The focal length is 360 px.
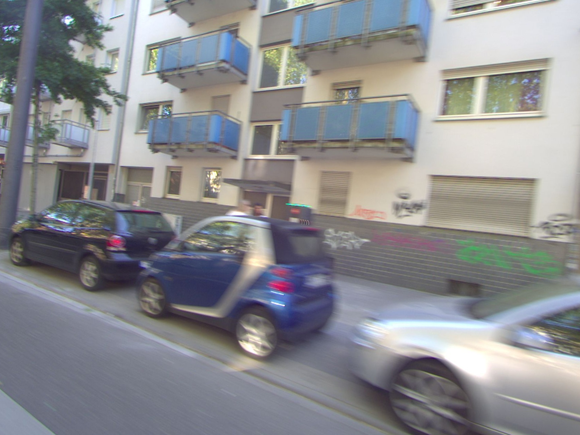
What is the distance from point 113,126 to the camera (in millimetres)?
17670

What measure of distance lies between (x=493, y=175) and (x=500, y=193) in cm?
45

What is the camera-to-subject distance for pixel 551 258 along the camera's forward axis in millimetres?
8233

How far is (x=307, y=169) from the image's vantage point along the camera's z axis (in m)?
11.9

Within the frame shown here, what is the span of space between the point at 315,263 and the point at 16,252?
6422mm

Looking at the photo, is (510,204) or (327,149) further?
(327,149)

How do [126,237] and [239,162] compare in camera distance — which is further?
[239,162]

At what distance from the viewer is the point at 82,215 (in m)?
6.42

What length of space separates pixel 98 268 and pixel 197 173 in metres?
9.17

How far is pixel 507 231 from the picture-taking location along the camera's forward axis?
8.84m

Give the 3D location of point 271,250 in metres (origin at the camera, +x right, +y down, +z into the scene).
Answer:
(-0.21, 0.36, 4.06)

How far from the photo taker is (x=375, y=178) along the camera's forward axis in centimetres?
1062

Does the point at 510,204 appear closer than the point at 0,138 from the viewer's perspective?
Yes

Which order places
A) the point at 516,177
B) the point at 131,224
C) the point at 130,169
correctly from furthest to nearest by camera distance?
the point at 130,169, the point at 516,177, the point at 131,224

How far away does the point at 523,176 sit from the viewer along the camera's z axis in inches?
340

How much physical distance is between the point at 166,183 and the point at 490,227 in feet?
41.1

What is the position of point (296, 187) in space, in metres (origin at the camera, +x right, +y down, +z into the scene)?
(0.22, -0.96, 12.01)

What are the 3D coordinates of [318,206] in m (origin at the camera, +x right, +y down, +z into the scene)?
(0.92, -0.34, 11.65)

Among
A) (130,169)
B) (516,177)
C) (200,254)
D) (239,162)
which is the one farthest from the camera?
(130,169)

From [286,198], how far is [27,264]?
760 cm

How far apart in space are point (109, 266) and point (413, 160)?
802cm

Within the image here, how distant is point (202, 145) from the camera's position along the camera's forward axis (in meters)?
12.7

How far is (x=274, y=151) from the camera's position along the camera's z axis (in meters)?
13.0
